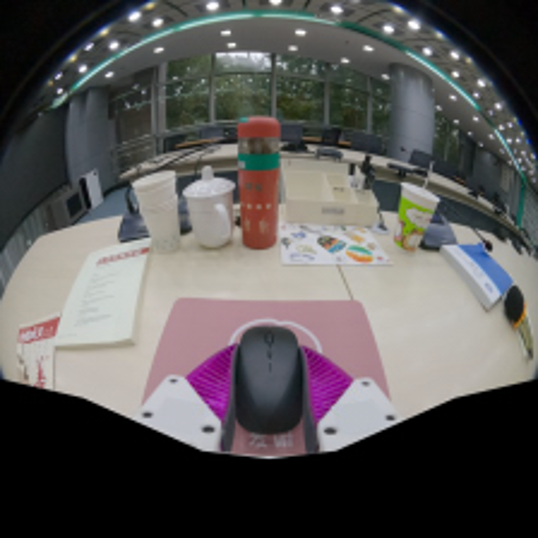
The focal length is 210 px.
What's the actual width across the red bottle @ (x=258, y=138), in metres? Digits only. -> 0.060
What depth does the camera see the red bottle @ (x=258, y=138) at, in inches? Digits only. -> 10.3
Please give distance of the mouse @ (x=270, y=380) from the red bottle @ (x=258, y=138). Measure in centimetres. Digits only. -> 29.6
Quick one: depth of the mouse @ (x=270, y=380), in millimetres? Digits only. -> 123
